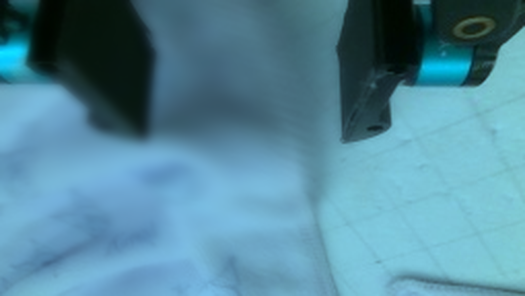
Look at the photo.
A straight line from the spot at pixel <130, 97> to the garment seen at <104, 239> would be 11.2 cm long.
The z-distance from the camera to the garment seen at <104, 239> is 18.5 cm.
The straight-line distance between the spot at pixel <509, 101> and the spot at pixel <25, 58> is 11.9 cm.
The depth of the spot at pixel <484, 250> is 15.9 cm.
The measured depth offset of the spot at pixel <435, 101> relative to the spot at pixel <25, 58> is 5.0 cm.
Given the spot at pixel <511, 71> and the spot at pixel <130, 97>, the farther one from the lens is the spot at pixel <511, 71>.
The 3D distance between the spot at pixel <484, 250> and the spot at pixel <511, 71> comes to 7.3 cm.
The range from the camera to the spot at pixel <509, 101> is 12.2 cm.
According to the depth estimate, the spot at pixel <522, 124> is 12.5 cm from the camera.
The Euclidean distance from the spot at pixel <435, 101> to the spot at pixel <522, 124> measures 2.6 cm.
